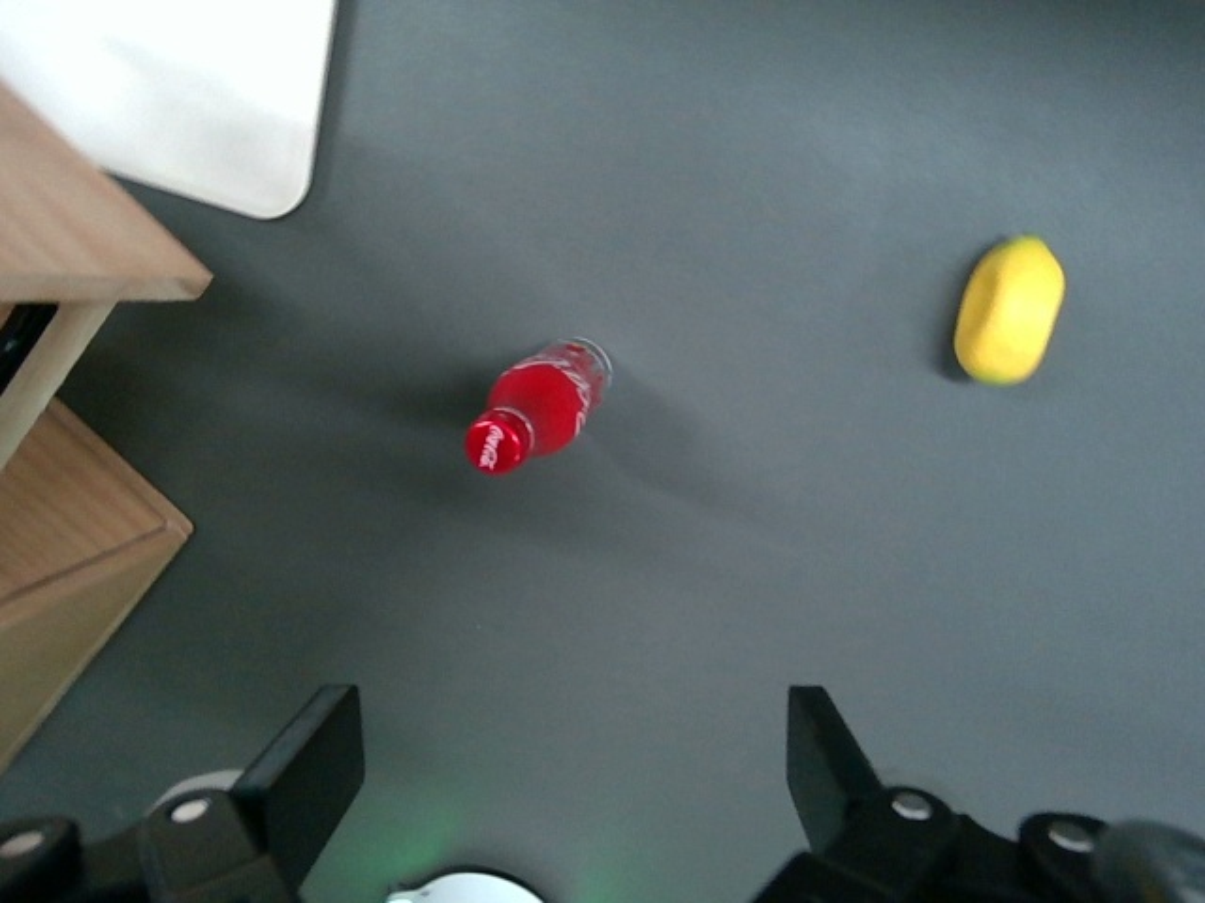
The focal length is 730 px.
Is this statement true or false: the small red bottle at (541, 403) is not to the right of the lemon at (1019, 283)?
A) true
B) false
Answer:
A
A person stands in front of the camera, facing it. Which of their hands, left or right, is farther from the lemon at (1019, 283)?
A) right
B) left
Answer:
A
